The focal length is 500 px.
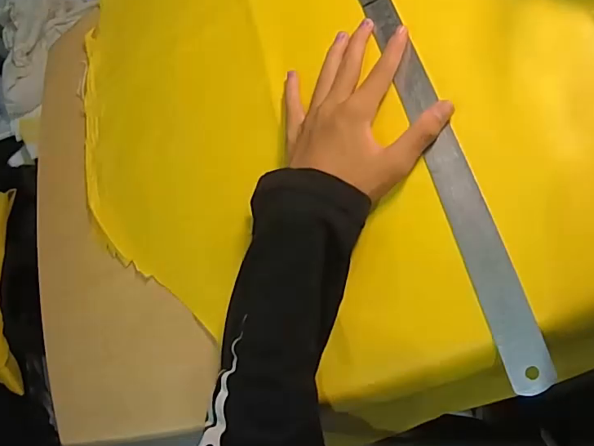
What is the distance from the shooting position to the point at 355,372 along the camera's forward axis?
13.33 inches

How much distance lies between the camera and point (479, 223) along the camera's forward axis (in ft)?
1.026

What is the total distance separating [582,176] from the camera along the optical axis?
0.276 m

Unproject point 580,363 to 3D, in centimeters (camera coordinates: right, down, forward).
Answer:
(21.2, 11.8, 33.4)

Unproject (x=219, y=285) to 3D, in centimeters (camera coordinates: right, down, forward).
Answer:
(-6.5, 5.3, 41.4)

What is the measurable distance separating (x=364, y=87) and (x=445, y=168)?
0.282 ft

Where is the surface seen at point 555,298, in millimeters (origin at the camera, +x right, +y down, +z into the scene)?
(154, 51, 276)

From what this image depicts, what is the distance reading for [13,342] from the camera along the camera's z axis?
124.4 cm

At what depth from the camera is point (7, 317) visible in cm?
122.9

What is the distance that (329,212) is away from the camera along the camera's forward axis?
330 mm

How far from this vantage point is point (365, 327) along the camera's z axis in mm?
342

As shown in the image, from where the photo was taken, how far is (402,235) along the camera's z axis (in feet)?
1.118

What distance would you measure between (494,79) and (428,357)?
0.202 metres

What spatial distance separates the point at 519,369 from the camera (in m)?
0.280

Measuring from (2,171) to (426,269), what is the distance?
1.597m
